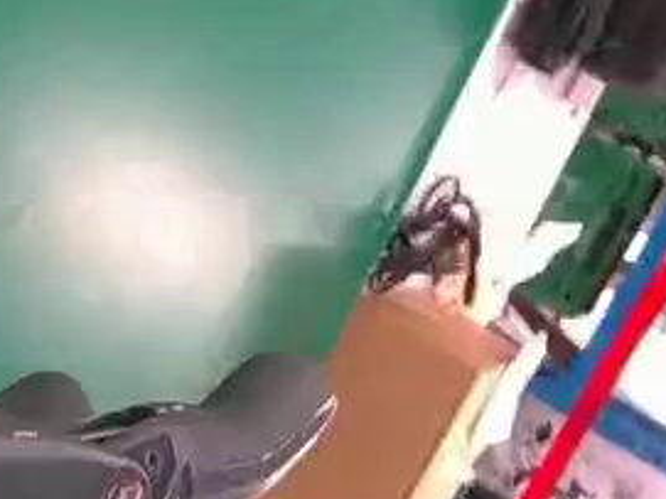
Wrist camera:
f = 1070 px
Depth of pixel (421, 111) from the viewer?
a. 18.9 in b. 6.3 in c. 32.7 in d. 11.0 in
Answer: c. 32.7 in
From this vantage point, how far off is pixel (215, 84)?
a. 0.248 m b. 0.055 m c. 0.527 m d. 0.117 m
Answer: c. 0.527 m
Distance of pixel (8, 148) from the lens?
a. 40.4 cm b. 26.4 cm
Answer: a. 40.4 cm
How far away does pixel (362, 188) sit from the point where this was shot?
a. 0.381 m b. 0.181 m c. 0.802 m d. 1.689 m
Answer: c. 0.802 m
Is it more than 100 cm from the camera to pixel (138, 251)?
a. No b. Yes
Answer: a. No
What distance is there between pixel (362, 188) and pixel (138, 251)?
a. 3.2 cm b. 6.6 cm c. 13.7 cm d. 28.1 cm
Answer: d. 28.1 cm
